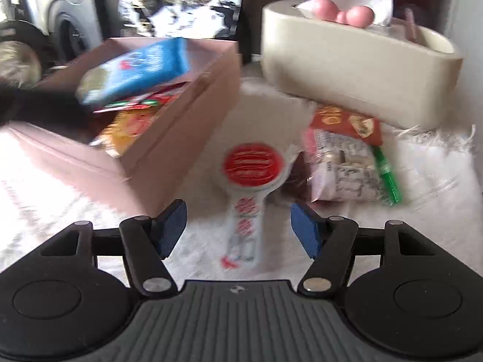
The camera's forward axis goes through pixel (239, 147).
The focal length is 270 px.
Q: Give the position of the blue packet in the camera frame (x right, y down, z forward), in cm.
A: (-8.9, -7.0, 24.9)
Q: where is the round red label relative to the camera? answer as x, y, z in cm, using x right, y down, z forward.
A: (1.1, 2.0, 21.0)
